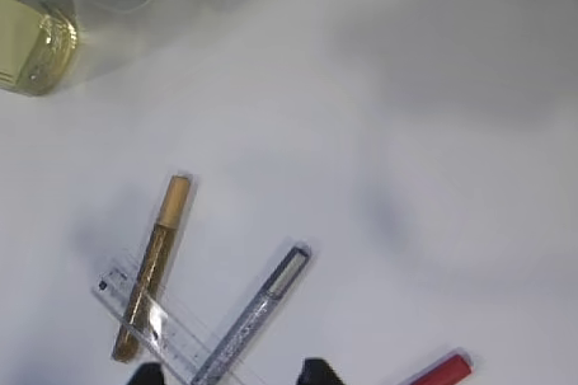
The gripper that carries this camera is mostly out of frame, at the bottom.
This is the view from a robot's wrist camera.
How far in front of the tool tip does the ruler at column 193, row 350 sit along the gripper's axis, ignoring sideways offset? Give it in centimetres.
Around 24.4 centimetres.
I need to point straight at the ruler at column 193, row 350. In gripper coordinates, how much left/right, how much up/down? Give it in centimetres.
Left by 1.8 centimetres, down by 15.6 centimetres.
